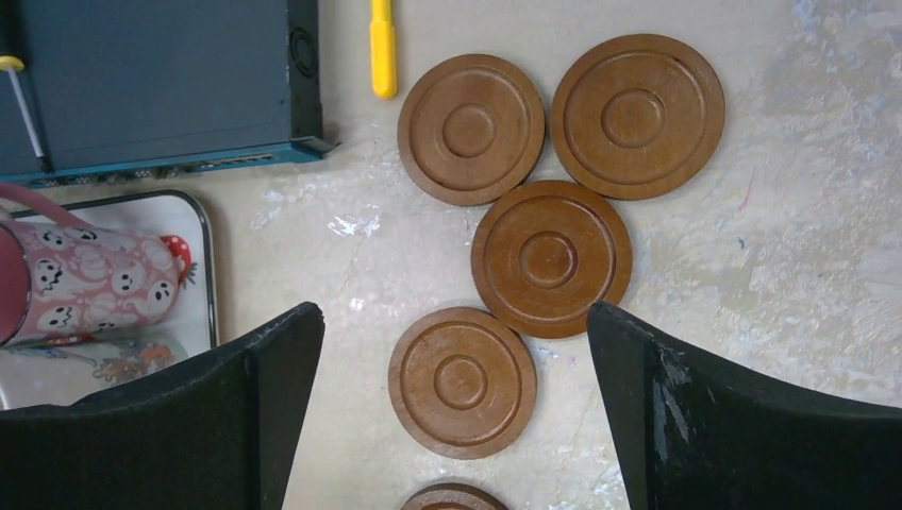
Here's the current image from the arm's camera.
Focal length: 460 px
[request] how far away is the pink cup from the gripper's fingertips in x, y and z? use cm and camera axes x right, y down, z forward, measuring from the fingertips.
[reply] -26.4, -0.6, 17.5
